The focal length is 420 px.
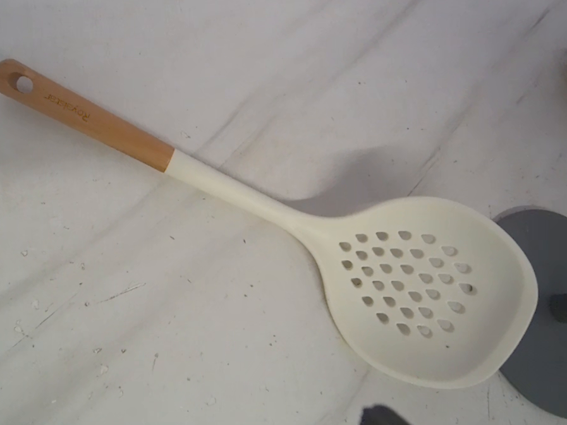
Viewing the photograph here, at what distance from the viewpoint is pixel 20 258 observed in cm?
23.0

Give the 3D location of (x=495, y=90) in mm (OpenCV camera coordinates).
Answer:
(169, -98, 425)

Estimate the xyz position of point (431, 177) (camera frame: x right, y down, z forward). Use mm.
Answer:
(106, -27, 376)

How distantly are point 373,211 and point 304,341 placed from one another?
0.092 metres

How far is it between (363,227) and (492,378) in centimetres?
13.7

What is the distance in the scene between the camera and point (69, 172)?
0.831 feet

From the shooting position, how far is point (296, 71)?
345mm

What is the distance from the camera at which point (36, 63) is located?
0.257 meters

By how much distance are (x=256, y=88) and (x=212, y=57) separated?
0.130 ft

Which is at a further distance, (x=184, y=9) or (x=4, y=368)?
(x=184, y=9)

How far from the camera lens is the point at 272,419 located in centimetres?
28.2

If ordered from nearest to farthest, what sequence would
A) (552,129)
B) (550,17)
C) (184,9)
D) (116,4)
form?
1. (116,4)
2. (184,9)
3. (552,129)
4. (550,17)

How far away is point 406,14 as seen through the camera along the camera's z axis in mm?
405

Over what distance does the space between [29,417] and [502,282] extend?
0.287 m

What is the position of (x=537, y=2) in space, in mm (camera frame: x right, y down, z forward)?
(223, -185, 474)

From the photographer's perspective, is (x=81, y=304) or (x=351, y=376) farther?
(x=351, y=376)

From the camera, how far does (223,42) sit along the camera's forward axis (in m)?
0.323

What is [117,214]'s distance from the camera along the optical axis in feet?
0.861

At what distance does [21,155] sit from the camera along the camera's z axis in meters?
0.241

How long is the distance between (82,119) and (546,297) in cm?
35.9

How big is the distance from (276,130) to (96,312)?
0.177m

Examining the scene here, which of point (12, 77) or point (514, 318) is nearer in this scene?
point (12, 77)

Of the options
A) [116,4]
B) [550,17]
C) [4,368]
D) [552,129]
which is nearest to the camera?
[4,368]
